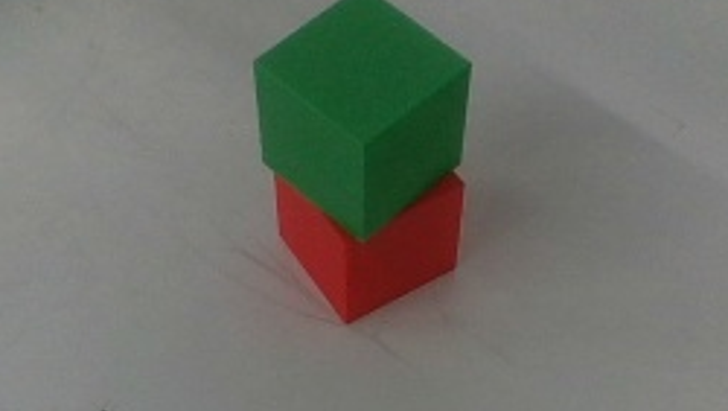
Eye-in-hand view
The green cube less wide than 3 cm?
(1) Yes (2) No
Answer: 2
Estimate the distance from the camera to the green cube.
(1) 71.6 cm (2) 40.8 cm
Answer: 2
